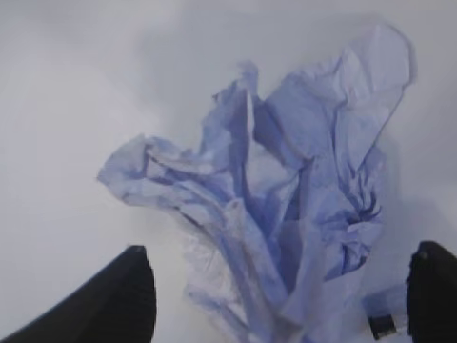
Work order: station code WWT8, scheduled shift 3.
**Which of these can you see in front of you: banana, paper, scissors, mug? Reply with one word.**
Paper

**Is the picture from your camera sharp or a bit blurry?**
It is a bit blurry, with soft edges and little fine detail.

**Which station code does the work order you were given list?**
Station code WWT8

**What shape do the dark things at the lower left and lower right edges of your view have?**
They have rounded, curved outlines.

